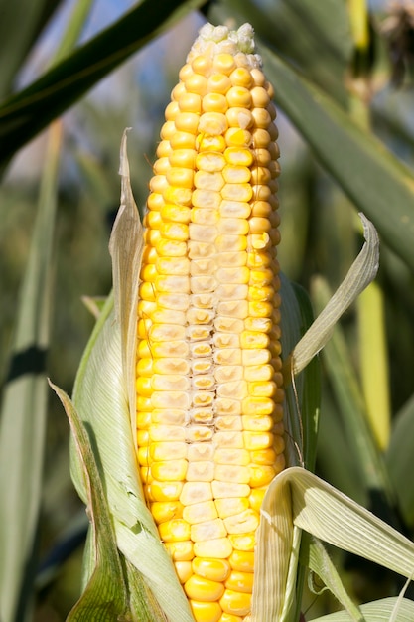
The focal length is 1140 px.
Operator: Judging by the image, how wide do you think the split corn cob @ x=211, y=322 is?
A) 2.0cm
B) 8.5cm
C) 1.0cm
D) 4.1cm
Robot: D)
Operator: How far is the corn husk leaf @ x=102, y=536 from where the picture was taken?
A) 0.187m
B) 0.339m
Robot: B)
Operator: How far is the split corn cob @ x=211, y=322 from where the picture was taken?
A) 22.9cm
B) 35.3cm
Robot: B)
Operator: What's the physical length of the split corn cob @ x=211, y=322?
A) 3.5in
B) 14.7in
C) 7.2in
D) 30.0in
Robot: C)
